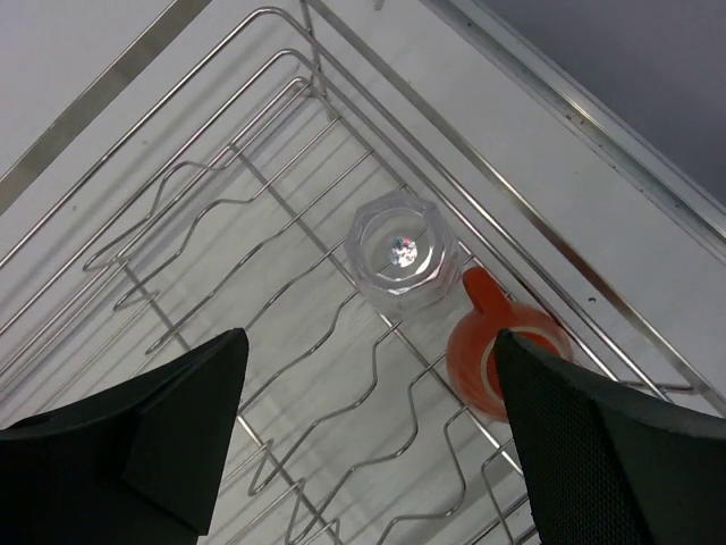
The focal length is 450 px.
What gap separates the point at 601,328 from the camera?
0.262 meters

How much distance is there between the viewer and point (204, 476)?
112 millimetres

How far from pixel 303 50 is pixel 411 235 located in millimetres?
196

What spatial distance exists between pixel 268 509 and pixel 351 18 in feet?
1.102

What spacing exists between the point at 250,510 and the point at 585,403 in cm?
27.2

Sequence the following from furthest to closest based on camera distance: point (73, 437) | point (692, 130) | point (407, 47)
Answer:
point (407, 47) → point (692, 130) → point (73, 437)

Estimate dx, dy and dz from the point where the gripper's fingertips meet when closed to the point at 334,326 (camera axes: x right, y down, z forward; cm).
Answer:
(-2.3, 1.3, 14.1)

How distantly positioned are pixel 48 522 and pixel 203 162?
11.55 inches

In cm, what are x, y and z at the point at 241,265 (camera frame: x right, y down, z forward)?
(-9.0, -1.0, 30.7)

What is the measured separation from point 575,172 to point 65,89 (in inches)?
15.08

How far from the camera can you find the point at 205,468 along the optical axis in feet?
0.370

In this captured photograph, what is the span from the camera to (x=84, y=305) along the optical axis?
0.310 metres

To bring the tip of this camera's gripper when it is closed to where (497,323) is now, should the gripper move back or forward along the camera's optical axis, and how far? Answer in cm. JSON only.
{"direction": "forward", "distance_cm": 5.7}

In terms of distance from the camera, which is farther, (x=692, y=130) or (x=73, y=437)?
(x=692, y=130)

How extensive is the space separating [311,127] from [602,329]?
0.745 ft

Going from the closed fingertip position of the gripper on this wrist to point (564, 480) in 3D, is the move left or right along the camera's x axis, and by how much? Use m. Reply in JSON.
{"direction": "right", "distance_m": 0.043}

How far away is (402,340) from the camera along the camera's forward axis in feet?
0.919

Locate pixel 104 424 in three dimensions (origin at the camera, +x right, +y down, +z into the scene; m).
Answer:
(-0.044, 0.024, 0.072)

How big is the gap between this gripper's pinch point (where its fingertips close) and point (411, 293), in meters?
0.051

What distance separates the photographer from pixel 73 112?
0.211 meters

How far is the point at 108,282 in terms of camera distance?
32.5 cm

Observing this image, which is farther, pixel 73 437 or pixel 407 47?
pixel 407 47

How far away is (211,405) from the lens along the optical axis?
11.6 centimetres

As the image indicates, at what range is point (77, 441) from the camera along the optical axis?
0.210ft

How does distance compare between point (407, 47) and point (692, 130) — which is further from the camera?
point (407, 47)

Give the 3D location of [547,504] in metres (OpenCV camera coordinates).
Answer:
(0.042, 0.054, 0.106)

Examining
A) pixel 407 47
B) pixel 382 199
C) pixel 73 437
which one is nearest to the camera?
pixel 73 437
